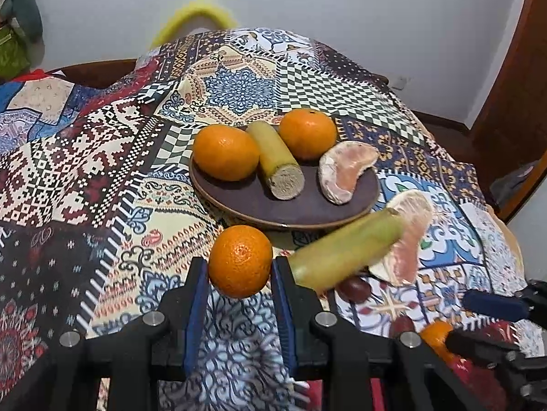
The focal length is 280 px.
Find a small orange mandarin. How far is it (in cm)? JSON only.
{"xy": [240, 261], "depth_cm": 11.1}
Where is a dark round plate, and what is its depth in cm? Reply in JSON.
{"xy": [287, 206], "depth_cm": 24.7}
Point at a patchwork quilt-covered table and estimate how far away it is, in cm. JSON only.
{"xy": [67, 183], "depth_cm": 23.3}
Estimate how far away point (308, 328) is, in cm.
7.6
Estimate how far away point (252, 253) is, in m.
0.113
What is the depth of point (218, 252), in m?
0.115
